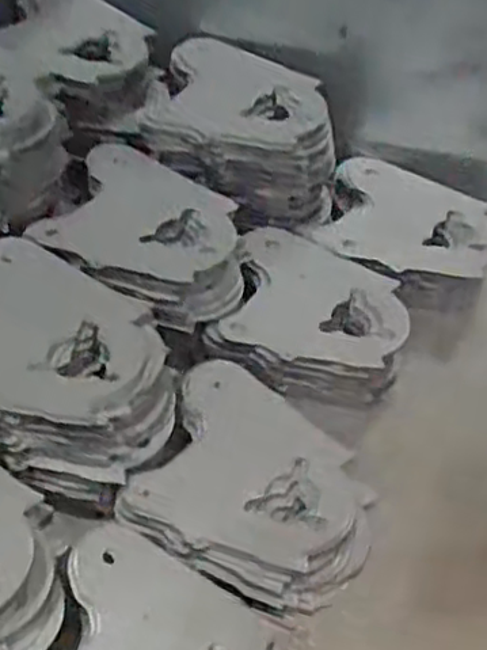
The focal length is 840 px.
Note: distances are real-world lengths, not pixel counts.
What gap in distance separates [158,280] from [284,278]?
0.360ft

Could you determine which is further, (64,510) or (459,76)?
(459,76)

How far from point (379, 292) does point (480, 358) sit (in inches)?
3.76

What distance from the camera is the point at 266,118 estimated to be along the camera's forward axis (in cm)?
71.1

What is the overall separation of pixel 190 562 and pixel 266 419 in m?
0.117

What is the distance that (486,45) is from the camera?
693 mm

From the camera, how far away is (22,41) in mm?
660

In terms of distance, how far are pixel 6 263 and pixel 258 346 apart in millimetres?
186

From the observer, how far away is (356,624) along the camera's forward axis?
523mm

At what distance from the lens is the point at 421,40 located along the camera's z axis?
2.336 ft

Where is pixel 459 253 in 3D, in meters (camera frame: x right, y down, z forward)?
(0.181, -0.060, 0.707)

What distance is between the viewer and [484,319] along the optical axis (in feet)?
2.223

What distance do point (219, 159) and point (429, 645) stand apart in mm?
403

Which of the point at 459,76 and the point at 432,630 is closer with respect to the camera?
the point at 432,630

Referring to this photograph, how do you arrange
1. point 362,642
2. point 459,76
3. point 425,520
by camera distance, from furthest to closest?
point 459,76 > point 425,520 > point 362,642

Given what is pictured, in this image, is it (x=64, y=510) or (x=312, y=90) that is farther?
(x=312, y=90)

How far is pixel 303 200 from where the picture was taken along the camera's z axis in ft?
2.376

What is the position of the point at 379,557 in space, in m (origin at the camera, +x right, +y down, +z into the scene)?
(0.091, 0.155, 0.551)

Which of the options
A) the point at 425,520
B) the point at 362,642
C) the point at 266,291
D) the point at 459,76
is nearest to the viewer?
the point at 362,642

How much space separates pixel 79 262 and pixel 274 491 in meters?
0.214

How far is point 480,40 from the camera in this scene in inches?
27.17

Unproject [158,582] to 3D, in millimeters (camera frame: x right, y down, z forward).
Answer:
(-50, 150, 483)

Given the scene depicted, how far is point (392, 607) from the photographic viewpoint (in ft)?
1.747
